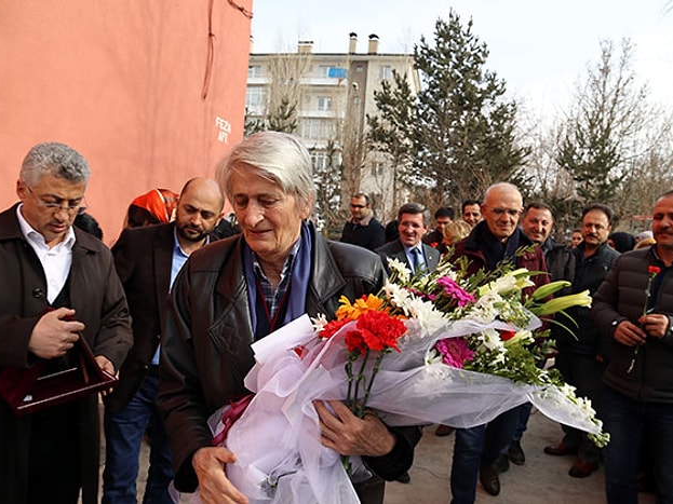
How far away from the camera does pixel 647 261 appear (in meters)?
3.21

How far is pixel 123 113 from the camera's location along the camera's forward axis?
20.6ft

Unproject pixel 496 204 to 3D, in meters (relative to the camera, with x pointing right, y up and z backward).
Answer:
(1.27, 0.38, -4.01)

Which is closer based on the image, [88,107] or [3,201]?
[3,201]

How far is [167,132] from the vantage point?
7.38 meters

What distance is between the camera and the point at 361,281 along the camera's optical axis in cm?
180

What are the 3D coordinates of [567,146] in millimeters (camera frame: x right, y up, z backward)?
(9402, 4306, -20506)

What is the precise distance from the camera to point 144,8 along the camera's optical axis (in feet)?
21.2

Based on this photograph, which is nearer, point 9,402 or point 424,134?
point 9,402

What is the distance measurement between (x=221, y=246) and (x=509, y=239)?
282 centimetres

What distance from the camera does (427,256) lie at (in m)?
5.35

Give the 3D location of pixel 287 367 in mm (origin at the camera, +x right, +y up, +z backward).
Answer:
(-134, -319, -1413)

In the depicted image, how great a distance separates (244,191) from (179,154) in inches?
256

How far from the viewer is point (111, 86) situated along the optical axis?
598 cm

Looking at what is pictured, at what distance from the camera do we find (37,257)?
233 cm

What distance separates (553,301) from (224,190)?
1.16 meters

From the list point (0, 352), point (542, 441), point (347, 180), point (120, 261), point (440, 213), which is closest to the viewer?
point (0, 352)

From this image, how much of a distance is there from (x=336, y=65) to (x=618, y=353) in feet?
158

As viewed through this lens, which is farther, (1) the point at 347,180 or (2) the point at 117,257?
(1) the point at 347,180

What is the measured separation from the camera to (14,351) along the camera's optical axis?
2.04 meters

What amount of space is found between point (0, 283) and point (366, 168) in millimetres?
23972

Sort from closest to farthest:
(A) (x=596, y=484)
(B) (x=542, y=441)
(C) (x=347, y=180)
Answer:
(A) (x=596, y=484), (B) (x=542, y=441), (C) (x=347, y=180)

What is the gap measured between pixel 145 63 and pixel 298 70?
23.3 metres
